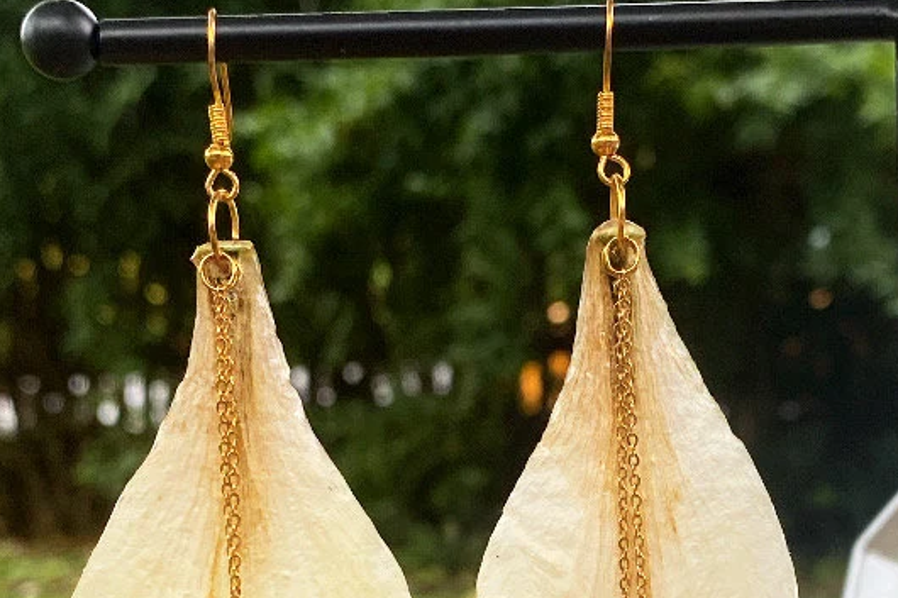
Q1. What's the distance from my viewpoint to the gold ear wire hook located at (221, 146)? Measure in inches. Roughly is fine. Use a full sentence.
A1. Seen from the camera, the gold ear wire hook located at (221, 146) lies at a depth of 8in.

